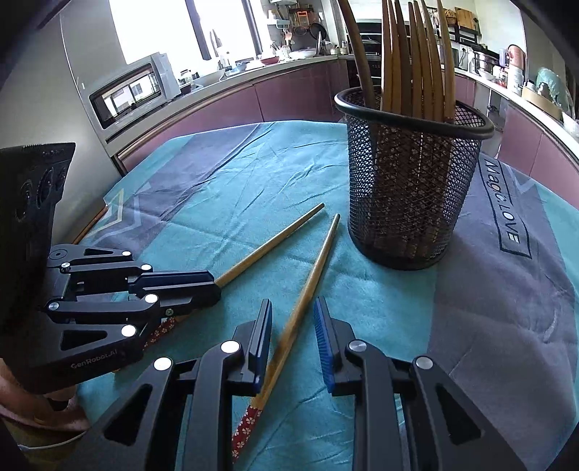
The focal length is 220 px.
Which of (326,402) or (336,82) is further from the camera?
(336,82)

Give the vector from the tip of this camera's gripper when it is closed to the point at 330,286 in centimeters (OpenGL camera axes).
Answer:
(2.3, 1.5, -0.5)

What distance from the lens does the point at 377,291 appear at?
12.5 centimetres

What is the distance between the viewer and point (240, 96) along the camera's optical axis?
2.580 feet

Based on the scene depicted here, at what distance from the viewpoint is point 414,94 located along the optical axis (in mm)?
99

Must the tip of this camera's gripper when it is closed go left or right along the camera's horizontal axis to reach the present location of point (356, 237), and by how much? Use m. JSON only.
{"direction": "right", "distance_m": 0.043}

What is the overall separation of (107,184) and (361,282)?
60.8 cm

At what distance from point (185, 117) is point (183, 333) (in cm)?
76.3

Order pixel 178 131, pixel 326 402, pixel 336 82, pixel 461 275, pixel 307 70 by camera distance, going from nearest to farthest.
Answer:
pixel 326 402
pixel 461 275
pixel 178 131
pixel 307 70
pixel 336 82

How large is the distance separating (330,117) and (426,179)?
2.100m

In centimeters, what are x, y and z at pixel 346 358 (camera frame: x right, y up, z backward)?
(2.1, -4.1, -7.6)

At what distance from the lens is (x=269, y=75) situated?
35.57 inches

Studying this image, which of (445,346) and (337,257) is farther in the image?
(337,257)

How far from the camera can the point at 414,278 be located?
124 mm

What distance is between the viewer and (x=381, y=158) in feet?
0.299

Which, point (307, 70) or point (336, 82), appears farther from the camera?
point (336, 82)

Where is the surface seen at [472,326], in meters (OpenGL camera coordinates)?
(0.108, -0.045, -0.094)

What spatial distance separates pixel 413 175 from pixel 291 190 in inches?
5.22

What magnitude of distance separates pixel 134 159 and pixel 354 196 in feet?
2.219

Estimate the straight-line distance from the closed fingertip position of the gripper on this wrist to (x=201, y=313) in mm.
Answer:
62

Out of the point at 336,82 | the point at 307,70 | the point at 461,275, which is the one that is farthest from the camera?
the point at 336,82

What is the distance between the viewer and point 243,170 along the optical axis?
0.804 ft

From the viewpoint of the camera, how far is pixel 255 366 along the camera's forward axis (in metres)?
0.071

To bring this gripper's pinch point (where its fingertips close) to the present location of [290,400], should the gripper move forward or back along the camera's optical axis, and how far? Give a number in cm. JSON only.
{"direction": "back", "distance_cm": 3.4}

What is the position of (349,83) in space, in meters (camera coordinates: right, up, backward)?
(0.564, 1.643, -1.673)

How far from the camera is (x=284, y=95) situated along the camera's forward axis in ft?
3.531

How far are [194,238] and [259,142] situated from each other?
17.6 cm
